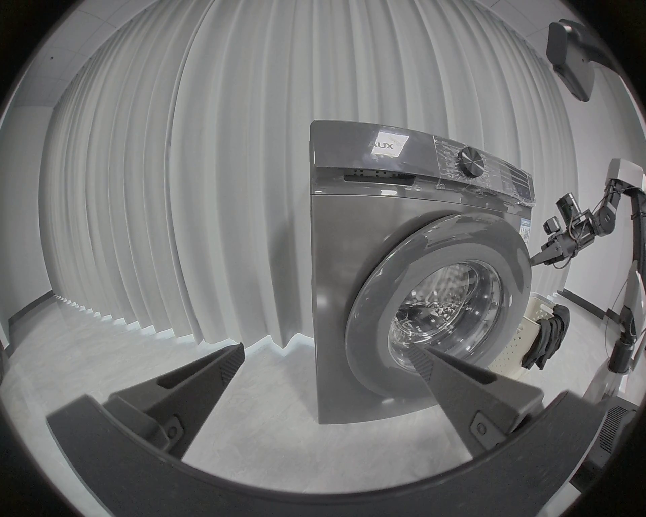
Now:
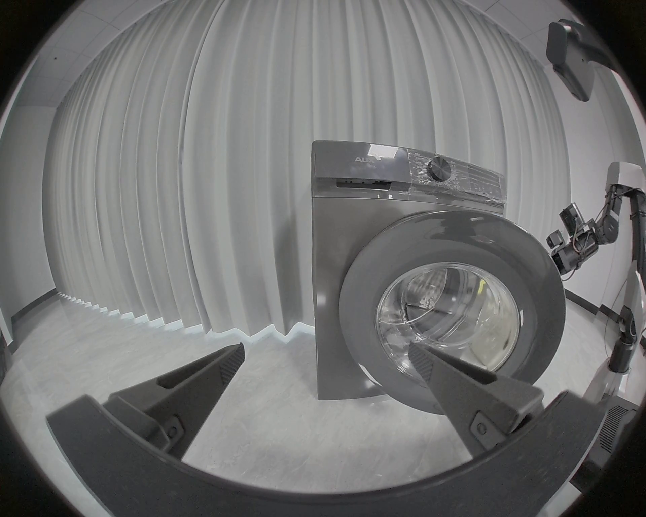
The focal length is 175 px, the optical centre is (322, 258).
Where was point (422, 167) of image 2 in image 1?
[452, 159]
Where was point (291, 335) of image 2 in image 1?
[289, 348]
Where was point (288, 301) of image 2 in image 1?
[286, 311]
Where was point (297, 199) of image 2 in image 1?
[295, 199]
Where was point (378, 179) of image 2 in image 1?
[397, 172]
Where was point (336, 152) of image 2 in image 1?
[342, 135]
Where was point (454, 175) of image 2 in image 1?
[486, 172]
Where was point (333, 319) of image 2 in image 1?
[337, 347]
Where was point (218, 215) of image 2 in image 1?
[207, 217]
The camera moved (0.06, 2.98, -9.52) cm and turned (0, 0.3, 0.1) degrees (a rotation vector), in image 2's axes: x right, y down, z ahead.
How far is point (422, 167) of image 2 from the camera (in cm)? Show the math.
In image 1: (452, 159)
Lens distortion: too large to triangulate
Estimated depth ≈ 34.4 cm
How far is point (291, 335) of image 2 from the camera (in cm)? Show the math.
In image 1: (289, 348)
Lens distortion: too large to triangulate
Estimated depth ≈ 96.4 cm
